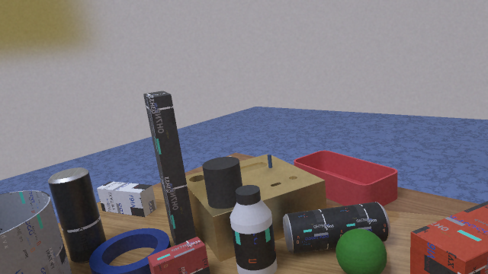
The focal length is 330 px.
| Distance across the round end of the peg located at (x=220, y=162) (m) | 0.052 m |
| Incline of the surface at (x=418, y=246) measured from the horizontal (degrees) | 90 deg |
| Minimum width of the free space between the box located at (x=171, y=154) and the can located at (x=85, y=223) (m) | 0.097 m |
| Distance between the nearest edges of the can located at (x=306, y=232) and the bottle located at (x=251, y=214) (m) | 0.019 m |
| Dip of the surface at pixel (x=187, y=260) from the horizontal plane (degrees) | 90 deg |
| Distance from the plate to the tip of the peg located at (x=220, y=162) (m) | 0.057 m |
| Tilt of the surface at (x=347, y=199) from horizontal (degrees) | 90 deg |
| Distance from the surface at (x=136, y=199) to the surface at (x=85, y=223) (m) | 0.132 m |
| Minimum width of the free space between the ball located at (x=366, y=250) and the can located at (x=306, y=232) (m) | 0.011 m |
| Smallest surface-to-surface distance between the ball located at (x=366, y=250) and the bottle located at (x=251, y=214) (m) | 0.074 m |
